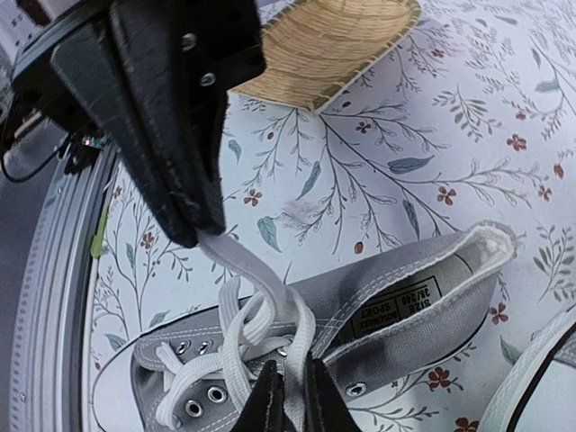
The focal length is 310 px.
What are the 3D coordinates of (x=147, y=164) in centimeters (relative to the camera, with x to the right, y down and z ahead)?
(-3.6, -1.3, 7.2)

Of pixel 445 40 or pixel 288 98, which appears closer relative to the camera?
pixel 288 98

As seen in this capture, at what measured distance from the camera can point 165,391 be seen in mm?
133

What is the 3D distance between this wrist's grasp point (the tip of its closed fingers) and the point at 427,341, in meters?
0.055

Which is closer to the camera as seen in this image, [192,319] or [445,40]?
[192,319]

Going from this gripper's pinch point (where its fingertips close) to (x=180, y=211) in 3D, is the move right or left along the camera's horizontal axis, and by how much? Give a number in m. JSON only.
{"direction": "left", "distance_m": 0.030}

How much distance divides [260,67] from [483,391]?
0.201m

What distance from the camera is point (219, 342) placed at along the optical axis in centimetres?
13.4

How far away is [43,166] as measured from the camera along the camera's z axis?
1.361 ft

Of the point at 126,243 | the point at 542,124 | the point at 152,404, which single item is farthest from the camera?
the point at 126,243

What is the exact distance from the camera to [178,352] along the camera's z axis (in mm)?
139

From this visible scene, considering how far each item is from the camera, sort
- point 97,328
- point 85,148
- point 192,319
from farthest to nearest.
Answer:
1. point 85,148
2. point 97,328
3. point 192,319

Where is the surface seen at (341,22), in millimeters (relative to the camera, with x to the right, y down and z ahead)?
(61, -224, 308)

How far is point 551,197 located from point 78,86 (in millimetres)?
257

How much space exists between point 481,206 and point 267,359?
160 mm

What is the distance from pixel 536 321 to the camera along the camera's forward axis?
0.129 m

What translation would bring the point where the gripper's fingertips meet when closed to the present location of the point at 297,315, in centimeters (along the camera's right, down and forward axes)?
(0.1, -1.7, 1.1)

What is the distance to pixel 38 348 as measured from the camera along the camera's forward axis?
0.763ft

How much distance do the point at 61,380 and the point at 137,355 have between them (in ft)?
0.539

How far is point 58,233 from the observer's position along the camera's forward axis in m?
0.308

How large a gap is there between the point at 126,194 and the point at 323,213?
8.30 inches

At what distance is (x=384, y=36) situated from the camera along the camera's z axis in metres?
0.263

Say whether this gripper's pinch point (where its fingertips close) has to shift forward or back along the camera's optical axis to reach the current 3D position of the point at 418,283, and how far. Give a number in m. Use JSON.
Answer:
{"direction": "forward", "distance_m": 0.035}

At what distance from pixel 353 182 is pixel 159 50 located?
0.541ft

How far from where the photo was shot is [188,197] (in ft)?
0.243

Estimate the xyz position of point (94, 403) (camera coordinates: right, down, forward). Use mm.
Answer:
(-125, 122, 143)
